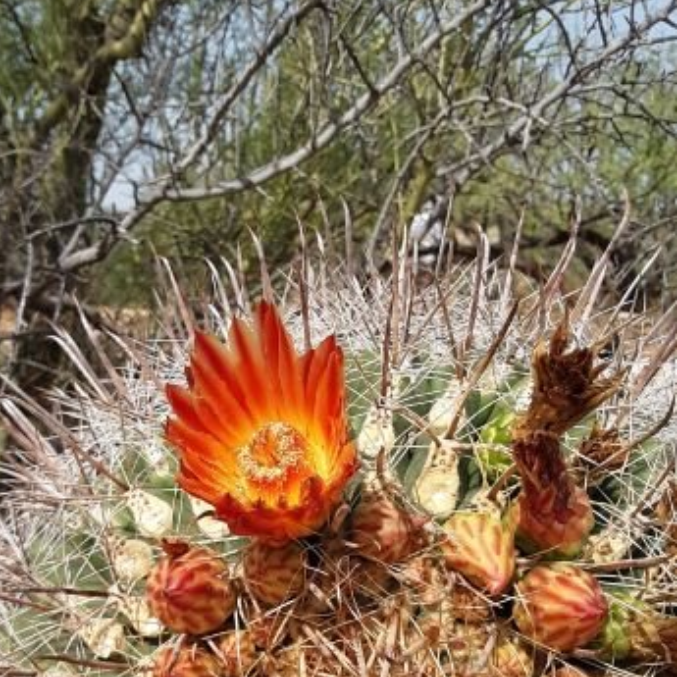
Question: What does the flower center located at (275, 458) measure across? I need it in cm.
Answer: About 1.8 centimeters, judging by the image.

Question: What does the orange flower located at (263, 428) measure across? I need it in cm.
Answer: About 5.9 centimeters, judging by the image.

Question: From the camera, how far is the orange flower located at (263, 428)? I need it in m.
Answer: The depth is 0.465 meters.

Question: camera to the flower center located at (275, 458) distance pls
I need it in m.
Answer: 0.461 meters, roughly.

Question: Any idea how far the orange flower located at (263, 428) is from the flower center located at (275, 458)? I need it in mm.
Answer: Best guess: 10 millimeters.

